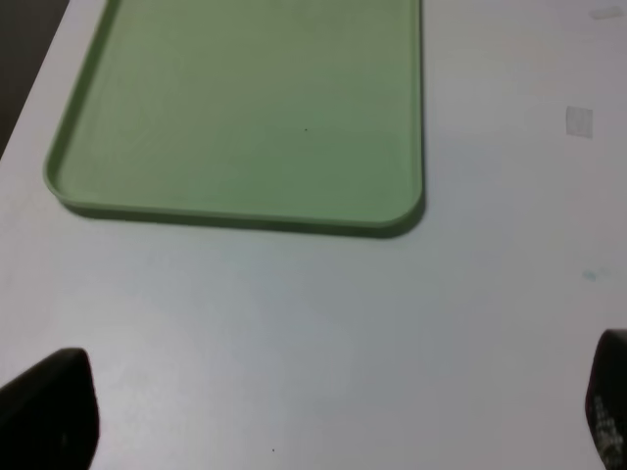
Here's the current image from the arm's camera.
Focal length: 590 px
dist the flat pale-green plastic tray seen at <245, 117> to the spot at <459, 78> (cm): 18.1
line length the spot at <411, 57> to the spot at <565, 113> (cm): 13.1
the flat pale-green plastic tray seen at <245, 117> camera range (cm): 47.0
